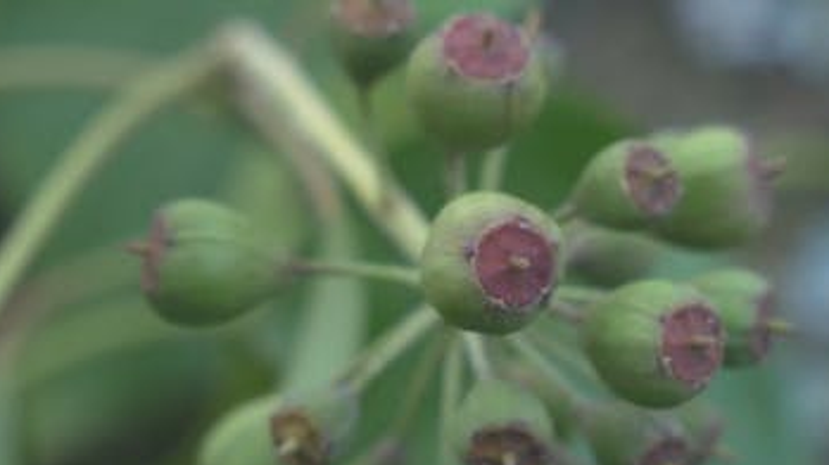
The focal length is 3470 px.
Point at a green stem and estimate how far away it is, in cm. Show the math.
Pixel: (324, 134)
Edge pixels: (229, 27), (421, 247)
Apparent size = √((421 − 229)² + (247 − 27)²) = 292 px
Real size ≈ 1.5 cm
Distance from the camera = focal length × real size / apparent size = 3470 × 1.5 / 292 = 17.8 cm
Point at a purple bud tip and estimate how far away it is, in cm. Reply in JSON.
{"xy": [514, 264], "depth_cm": 14.3}
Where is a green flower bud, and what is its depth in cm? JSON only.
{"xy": [207, 264], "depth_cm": 15.8}
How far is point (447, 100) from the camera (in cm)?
15.4
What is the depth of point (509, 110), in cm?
15.4
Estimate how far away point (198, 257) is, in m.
0.158
